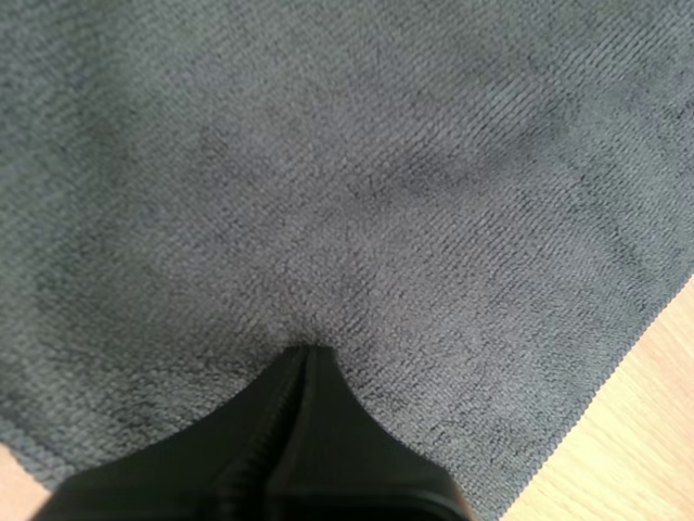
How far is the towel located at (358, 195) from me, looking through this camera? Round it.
12 cm
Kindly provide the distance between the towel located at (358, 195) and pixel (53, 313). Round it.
8 cm
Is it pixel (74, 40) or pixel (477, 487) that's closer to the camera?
pixel (74, 40)
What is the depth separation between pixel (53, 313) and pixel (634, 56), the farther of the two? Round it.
4 cm
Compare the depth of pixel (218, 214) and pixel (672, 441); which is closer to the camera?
pixel (218, 214)
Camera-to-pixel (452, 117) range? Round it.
13 cm
